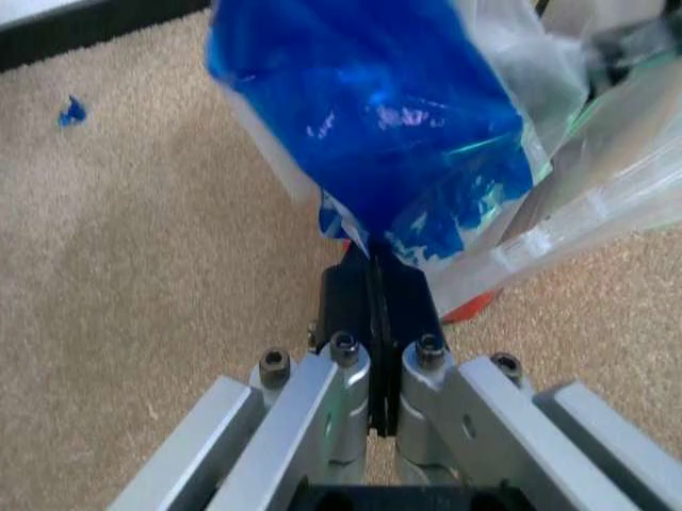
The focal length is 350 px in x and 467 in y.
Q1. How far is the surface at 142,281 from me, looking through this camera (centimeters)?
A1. 39.0 centimeters from the camera.

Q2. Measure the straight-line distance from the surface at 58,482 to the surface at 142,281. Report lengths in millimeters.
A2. About 163 millimeters, straight-line.

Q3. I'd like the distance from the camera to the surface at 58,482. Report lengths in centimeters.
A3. The camera is 33.4 centimeters from the surface at 58,482.

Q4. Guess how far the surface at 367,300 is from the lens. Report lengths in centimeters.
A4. Around 11.3 centimeters.

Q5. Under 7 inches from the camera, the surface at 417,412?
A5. yep

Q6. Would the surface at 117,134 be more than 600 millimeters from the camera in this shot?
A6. nope

